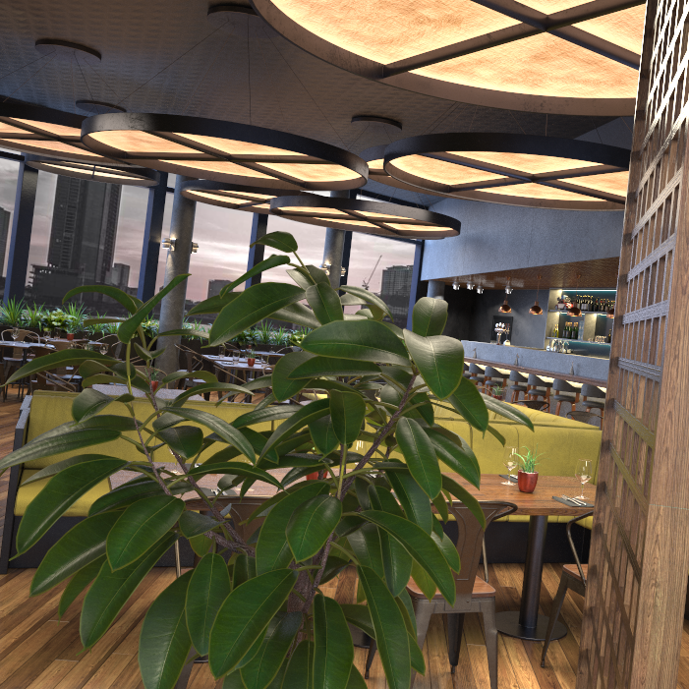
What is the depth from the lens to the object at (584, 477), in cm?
473.2
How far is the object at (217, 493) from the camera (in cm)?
384.5
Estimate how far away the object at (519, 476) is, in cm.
508.8
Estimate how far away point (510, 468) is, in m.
4.89
